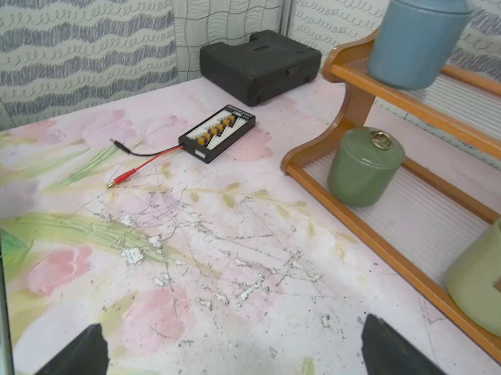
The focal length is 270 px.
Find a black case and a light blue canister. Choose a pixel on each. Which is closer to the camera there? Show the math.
Black case: at (255, 69), depth ~ 53.8 cm
Light blue canister: at (428, 13), depth ~ 25.1 cm
Compare the depths: 25.1 < 53.8
Answer: light blue canister
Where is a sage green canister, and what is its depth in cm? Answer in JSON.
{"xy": [369, 157], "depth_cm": 31.3}
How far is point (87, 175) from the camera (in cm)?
40.6
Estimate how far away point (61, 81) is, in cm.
52.2
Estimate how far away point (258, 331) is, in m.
0.270
